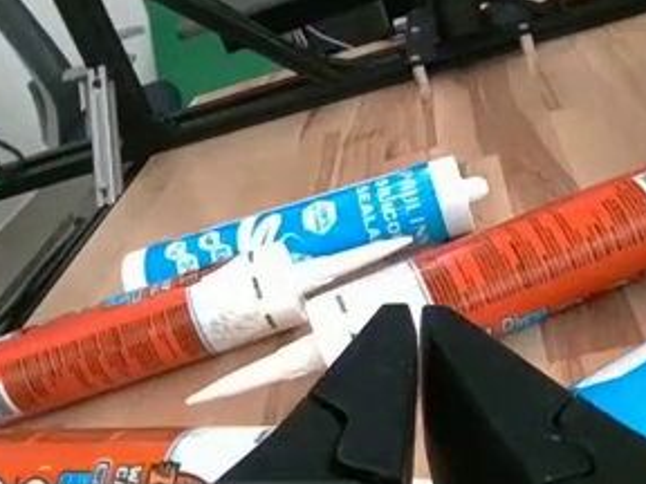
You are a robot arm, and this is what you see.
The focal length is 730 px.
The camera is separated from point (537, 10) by 0.736 meters.
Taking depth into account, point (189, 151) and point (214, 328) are 0.445 meters apart.
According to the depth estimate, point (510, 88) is 0.647 meters from the camera.
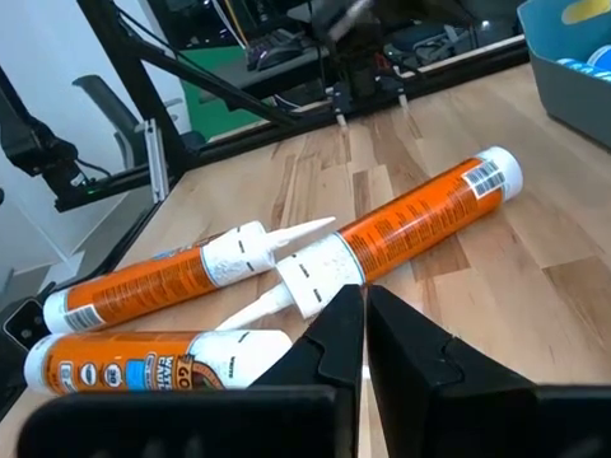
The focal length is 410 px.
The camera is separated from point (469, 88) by 0.661 meters.
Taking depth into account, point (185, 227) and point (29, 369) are 0.280 meters apart.
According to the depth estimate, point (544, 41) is 0.481 meters from the camera.
